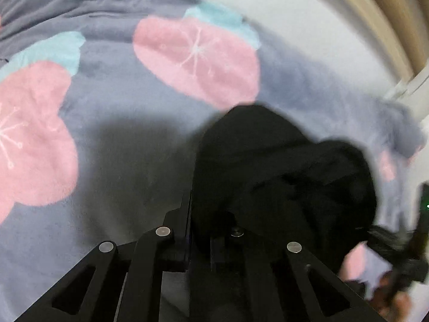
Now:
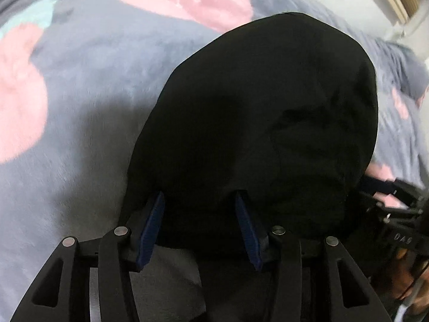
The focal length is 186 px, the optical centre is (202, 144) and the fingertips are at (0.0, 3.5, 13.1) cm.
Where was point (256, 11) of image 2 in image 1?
[262, 87]
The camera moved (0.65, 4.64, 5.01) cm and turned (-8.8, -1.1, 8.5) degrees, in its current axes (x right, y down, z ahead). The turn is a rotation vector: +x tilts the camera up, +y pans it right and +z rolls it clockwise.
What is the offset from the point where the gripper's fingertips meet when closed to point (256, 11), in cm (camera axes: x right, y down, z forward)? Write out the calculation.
Same point in image 1: (262, 87)
Lens distortion: too large to triangulate
Depth ≈ 20.9 cm
Right of the camera ≈ 7.9 cm
Down from the camera ≈ -19.3 cm
Offset = (right, down, depth) − fingertips = (7.9, -19.3, 20.9) − (0.0, 3.5, 13.1) = (7.9, -22.8, 7.8) cm
Between the fingers? no
